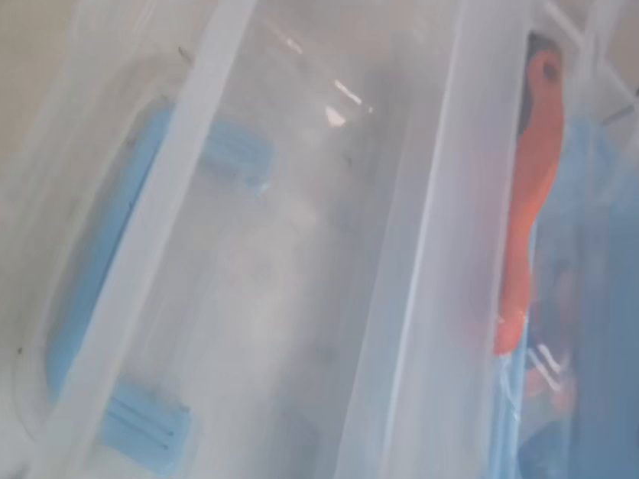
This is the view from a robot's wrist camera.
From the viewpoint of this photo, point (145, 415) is 17.4 cm away.
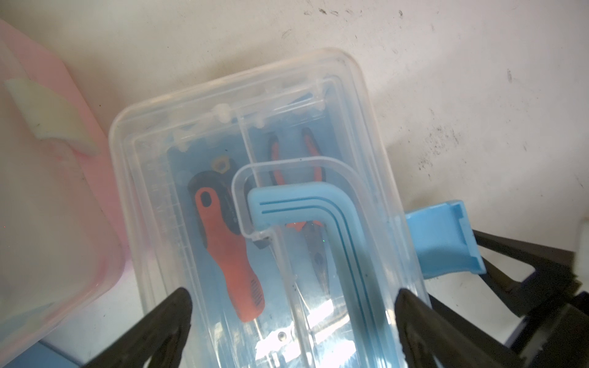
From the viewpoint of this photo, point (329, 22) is 24.2 cm away.
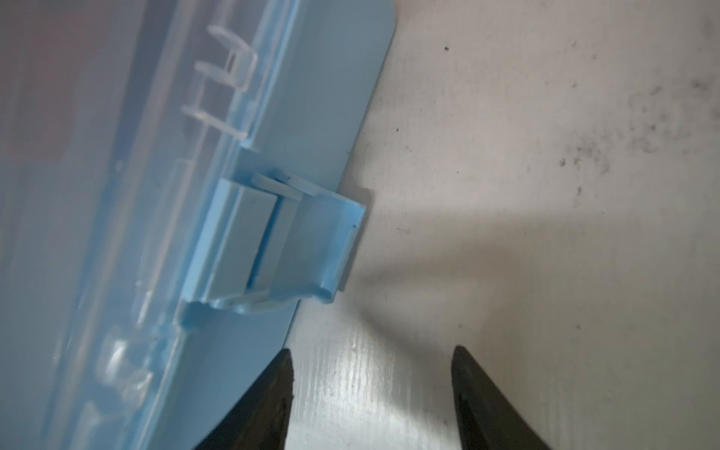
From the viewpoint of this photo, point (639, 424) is 8.6 cm away.
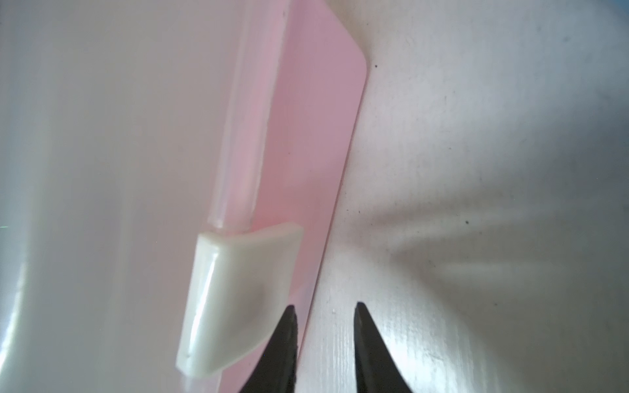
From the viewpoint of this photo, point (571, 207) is 7.5 cm away.
